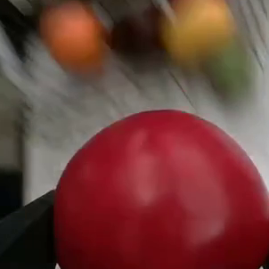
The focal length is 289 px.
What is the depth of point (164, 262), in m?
0.068
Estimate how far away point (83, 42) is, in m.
0.337
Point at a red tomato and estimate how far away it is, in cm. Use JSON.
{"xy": [165, 210], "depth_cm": 6.9}
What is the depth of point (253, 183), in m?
0.078
